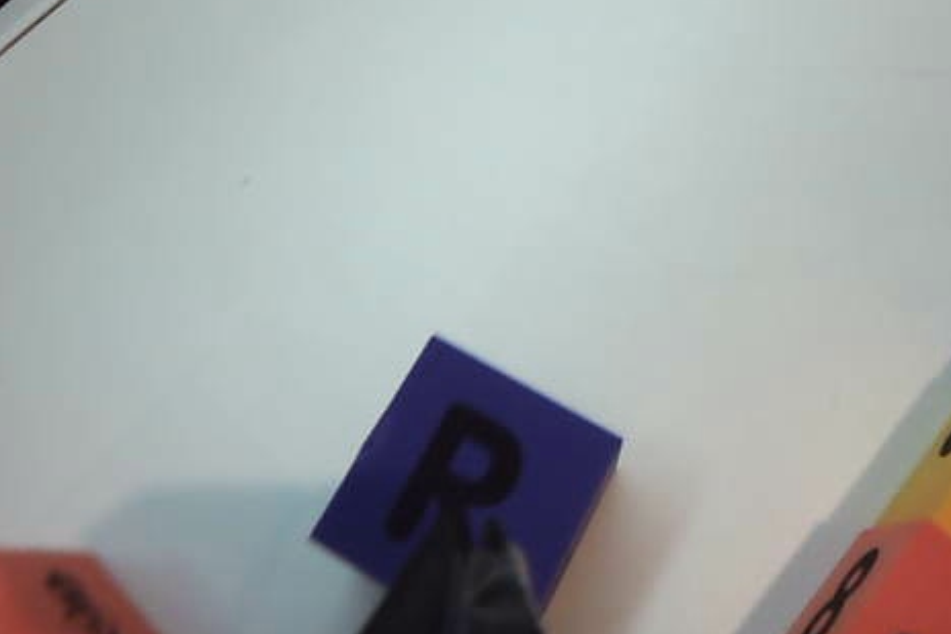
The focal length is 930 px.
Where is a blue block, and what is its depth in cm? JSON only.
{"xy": [468, 436], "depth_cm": 20.7}
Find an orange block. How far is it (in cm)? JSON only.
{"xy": [13, 610], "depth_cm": 19.5}
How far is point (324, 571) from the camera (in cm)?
24.3
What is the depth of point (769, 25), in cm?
30.7
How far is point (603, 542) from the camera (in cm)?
24.4
